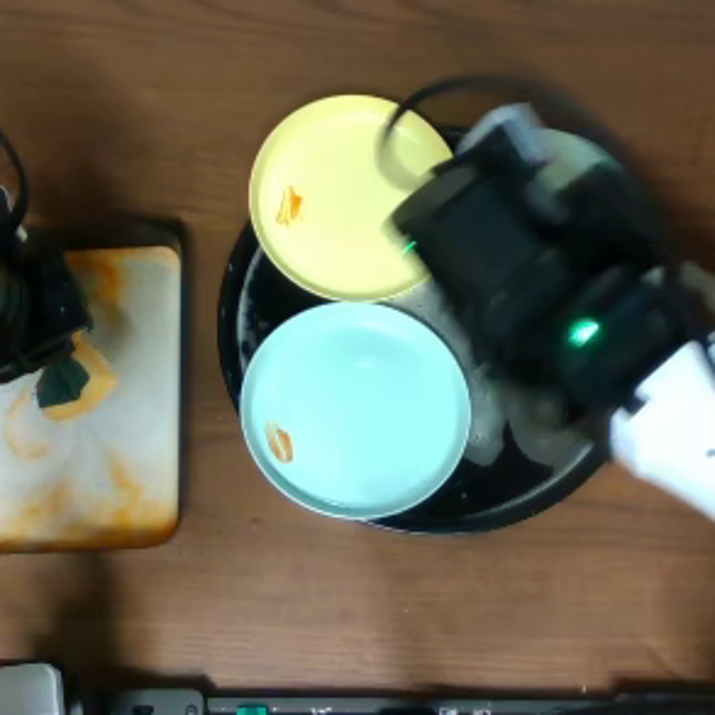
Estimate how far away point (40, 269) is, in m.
0.738
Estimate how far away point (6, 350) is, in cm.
71.8
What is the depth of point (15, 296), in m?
0.689
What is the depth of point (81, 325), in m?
0.724
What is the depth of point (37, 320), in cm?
72.4
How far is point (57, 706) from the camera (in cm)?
68.3
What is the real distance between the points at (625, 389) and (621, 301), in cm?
4.7
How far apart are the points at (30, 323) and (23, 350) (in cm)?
2.1
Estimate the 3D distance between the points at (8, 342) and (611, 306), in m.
0.385
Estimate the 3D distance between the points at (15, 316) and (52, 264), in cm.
5.6
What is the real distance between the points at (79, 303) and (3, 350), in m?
0.056
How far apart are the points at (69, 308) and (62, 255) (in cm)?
3.9
